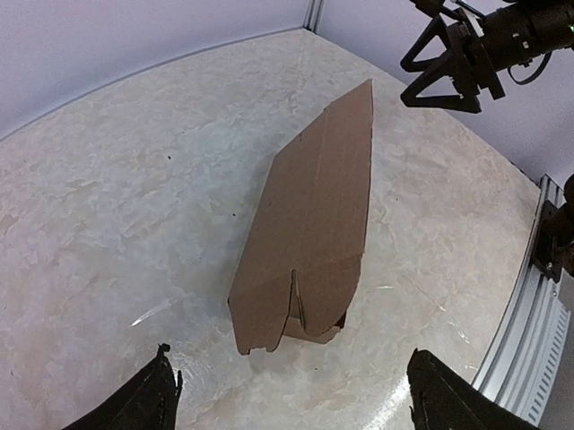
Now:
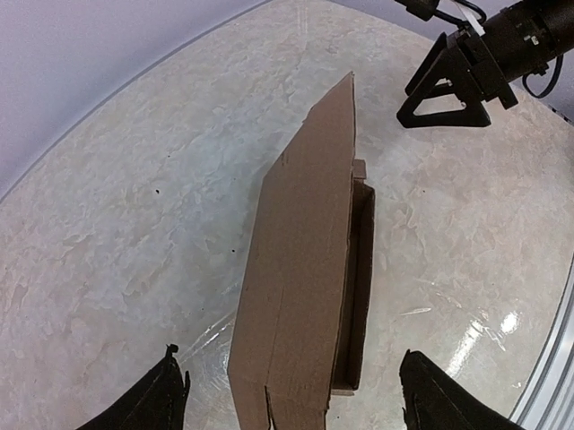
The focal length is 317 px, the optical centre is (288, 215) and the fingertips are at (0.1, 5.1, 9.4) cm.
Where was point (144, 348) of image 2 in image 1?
[135, 287]
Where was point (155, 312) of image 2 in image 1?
[152, 255]
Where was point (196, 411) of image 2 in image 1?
[179, 351]
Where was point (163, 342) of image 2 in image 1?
[156, 284]
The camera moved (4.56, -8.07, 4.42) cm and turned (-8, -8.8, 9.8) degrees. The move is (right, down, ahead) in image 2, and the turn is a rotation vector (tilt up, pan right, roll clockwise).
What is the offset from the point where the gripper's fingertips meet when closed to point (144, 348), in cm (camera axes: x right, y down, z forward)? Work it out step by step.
In image 1: (135, 287)
Lens distortion: too large to triangulate
Estimated depth ≈ 27.2 cm
Right of the camera ≈ -14.1 cm
Down from the camera ≈ 13.2 cm
Offset = (right, down, depth) − fingertips = (-14.1, 13.2, 27.2) − (0.1, 5.1, 9.4) = (-14.2, 8.1, 17.8) cm
Would the fingertips close on that exact spot? no
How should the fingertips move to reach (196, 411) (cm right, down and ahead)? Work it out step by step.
In image 1: (179, 351)
Lens distortion: too large to triangulate
Estimated depth ≈ 24.2 cm
Right of the camera ≈ -8.3 cm
Down from the camera ≈ 17.8 cm
Offset = (right, down, depth) − fingertips = (-8.3, 17.8, 24.2) − (0.1, 5.1, 9.4) = (-8.4, 12.7, 14.8) cm
Would the fingertips close on that exact spot? no
